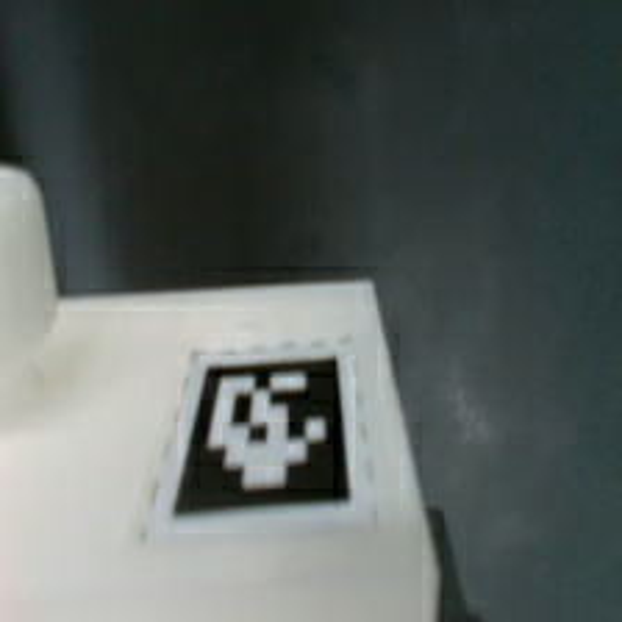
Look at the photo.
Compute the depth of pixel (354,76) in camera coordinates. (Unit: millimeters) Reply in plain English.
Pixel (354,76) has a depth from the camera of 129 mm.

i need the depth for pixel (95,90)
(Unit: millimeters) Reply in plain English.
Seen from the camera, pixel (95,90) lies at a depth of 129 mm.

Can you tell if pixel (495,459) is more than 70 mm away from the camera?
Yes.

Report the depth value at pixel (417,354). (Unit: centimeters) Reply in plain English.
The range from the camera to pixel (417,354) is 15.1 cm.

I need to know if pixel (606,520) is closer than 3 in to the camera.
No.

